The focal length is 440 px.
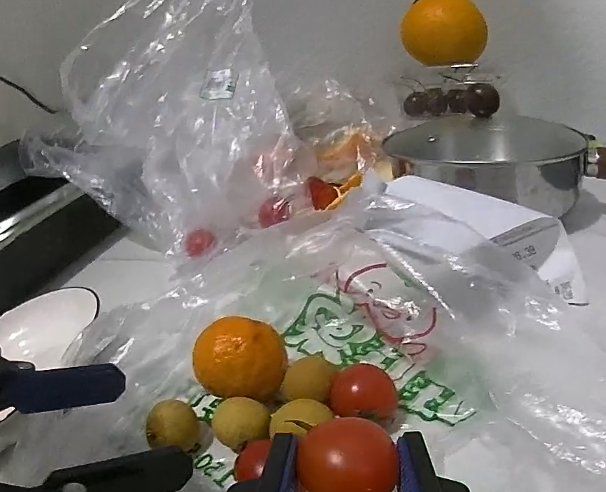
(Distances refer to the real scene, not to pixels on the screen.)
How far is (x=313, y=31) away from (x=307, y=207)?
0.341 metres

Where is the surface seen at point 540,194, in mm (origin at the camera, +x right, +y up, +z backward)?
(158, 41, -268)

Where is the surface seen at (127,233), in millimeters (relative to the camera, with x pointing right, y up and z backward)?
(-225, 23, -538)

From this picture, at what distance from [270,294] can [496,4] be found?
19.67 inches

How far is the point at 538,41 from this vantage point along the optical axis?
484mm

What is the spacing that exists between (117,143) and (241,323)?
26.6 centimetres

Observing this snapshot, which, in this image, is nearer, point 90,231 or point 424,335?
point 424,335

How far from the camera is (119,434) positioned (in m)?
0.202

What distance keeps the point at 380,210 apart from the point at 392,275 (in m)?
0.033

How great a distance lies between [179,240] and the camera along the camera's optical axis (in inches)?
15.26

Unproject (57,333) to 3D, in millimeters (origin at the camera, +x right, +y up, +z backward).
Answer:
(-199, -61, -311)

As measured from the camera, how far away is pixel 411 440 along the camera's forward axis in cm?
10.3

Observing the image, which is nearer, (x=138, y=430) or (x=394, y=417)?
(x=394, y=417)

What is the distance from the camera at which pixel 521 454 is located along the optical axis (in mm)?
134

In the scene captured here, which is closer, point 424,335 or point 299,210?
point 424,335

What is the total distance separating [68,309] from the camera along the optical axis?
1.050ft

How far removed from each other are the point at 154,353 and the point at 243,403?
4.04 inches

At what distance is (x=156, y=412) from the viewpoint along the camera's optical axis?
0.181 m

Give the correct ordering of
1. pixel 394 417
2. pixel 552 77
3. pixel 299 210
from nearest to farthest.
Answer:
pixel 394 417, pixel 299 210, pixel 552 77

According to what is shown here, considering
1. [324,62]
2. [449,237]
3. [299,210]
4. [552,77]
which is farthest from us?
[324,62]

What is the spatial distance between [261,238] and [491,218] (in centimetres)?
12.9

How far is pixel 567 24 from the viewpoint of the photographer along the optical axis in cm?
45.8

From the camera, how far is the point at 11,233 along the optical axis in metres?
0.392
